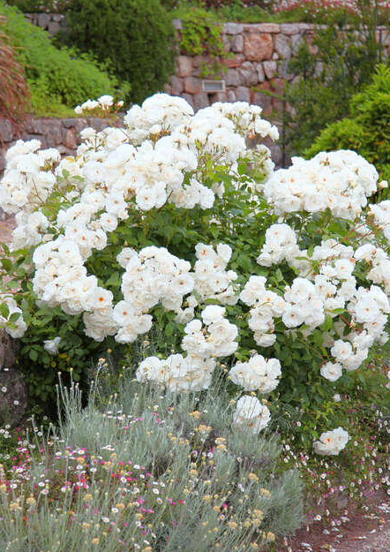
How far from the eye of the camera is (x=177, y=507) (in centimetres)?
318

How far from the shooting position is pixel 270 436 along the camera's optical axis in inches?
151

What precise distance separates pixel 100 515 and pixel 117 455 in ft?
0.99

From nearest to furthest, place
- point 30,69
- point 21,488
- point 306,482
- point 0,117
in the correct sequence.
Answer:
point 21,488
point 306,482
point 0,117
point 30,69

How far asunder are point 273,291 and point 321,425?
745 mm

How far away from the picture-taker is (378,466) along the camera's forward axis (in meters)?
4.36

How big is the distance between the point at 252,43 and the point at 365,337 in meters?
8.95

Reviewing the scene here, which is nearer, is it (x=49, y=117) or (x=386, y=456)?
(x=386, y=456)

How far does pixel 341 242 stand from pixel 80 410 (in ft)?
4.72

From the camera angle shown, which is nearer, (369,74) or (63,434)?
(63,434)

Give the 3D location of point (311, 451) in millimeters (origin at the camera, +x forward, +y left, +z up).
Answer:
(4174, -534, -808)

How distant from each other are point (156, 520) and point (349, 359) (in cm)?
113

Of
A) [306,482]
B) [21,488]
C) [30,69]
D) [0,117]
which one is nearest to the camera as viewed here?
[21,488]

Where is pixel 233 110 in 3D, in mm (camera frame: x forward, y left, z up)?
(4420, -189, 812)

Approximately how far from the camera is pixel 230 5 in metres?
12.9

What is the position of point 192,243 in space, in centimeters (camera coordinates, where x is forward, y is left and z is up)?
(407, 1, 15)

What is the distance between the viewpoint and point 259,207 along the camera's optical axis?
13.8 feet

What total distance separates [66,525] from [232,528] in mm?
565

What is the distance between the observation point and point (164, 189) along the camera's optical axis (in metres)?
3.79

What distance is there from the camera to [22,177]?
165 inches

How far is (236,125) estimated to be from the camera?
4.51m

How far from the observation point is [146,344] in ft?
12.3

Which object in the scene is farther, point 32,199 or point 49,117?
point 49,117
